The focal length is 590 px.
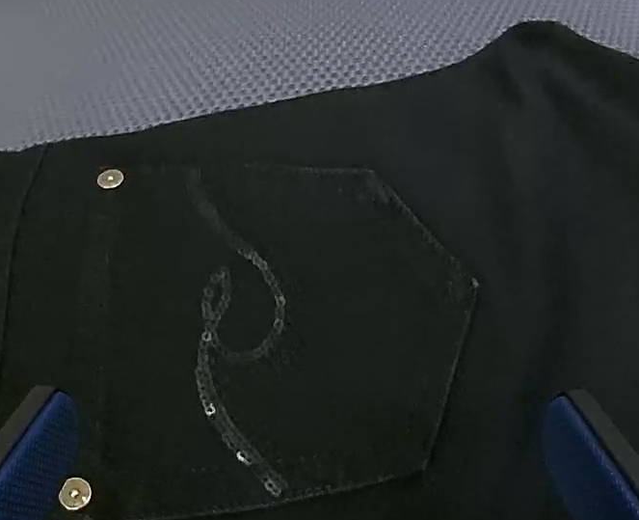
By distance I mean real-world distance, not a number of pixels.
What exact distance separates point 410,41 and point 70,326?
0.220 metres

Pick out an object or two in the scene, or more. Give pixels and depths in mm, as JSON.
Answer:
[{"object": "grey textured mat", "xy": [210, 33], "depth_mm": 316}]

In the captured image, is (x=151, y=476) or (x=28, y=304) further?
(x=28, y=304)

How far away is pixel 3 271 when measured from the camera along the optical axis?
0.183 meters

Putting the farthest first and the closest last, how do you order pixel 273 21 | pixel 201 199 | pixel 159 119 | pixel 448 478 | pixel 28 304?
pixel 273 21
pixel 159 119
pixel 201 199
pixel 28 304
pixel 448 478

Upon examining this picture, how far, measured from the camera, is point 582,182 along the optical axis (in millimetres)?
208

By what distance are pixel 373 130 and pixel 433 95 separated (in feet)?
0.113

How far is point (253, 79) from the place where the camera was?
0.286m

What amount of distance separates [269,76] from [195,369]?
6.70 inches

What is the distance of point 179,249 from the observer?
0.625 ft

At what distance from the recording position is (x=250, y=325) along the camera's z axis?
0.177m

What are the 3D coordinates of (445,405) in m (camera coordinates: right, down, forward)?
(0.036, 0.042, 0.165)

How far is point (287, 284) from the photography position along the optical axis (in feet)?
0.608

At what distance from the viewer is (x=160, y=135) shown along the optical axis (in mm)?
225

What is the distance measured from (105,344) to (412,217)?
0.109 m

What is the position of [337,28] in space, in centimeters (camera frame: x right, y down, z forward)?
(1.0, -12.6, 30.6)

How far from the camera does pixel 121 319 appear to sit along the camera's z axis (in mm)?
176

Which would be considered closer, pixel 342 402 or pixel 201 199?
pixel 342 402
